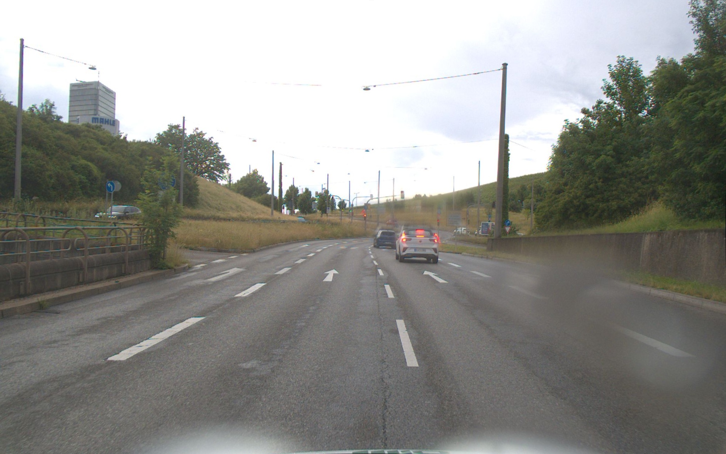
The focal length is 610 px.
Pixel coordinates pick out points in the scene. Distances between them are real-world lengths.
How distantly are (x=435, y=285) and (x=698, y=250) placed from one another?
659 cm

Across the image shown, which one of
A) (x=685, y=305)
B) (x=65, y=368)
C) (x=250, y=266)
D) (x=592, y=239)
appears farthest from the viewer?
(x=592, y=239)

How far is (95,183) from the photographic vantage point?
2173 inches

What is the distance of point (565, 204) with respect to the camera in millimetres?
31747

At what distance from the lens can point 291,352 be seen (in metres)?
7.13

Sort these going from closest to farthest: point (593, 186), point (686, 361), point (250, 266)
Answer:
point (686, 361) < point (250, 266) < point (593, 186)

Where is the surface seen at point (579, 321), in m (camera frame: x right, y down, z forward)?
(3.32, 1.48, 9.65)

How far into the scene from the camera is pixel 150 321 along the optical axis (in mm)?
9489

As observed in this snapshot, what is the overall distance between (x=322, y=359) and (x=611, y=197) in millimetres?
26031

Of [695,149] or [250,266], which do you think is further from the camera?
[250,266]

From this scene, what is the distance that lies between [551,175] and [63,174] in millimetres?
37358

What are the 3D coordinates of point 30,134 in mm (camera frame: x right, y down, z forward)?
(-27830, -6932, 50133)

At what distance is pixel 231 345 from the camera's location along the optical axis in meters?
7.58

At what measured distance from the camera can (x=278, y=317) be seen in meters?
9.78

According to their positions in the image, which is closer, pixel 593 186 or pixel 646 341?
pixel 646 341

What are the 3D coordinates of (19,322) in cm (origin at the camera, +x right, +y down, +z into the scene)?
(-551, 149, 961)

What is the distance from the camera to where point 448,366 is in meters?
6.43

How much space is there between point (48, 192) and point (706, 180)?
44725 millimetres

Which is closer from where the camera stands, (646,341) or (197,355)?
(197,355)

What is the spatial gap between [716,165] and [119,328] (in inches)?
580

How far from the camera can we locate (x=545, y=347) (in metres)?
7.55

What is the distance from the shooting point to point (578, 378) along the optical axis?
6.15 metres

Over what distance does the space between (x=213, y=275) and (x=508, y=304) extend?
31.4 ft
